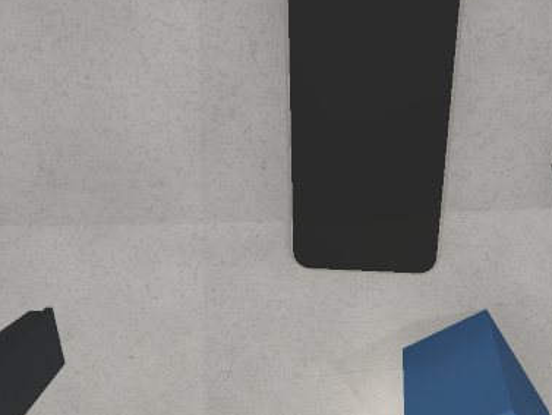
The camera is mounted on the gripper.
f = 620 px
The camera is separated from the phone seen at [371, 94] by 10.6 inches.
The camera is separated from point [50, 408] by 15.0 inches.
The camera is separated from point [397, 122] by 10.7 inches.
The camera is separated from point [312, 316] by 13.0 inches.
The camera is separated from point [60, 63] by 11.8 inches.
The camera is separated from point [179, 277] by 13.1 inches.
